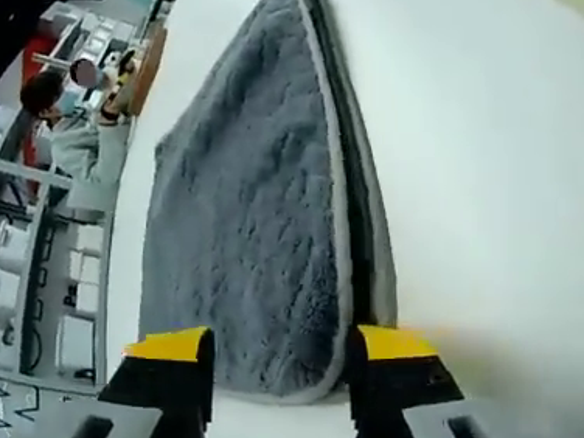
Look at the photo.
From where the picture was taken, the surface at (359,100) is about 15.9 cm away.
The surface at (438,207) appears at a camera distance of 11.4 cm.
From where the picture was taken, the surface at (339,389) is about 13.5 cm away.
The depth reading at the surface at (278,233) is 18.0 cm.
